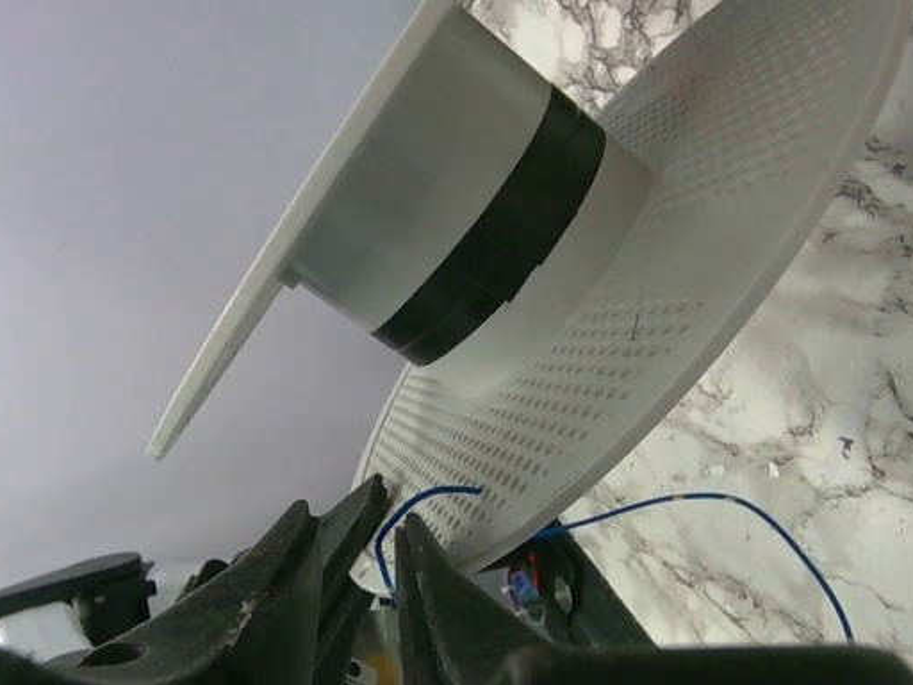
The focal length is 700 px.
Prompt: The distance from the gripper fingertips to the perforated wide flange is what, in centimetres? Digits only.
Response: 11.7

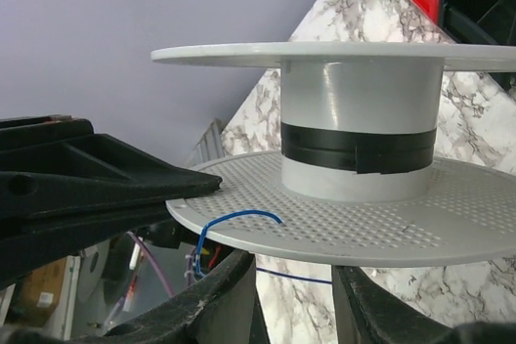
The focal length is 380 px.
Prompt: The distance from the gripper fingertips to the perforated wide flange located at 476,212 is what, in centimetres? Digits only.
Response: 8.6

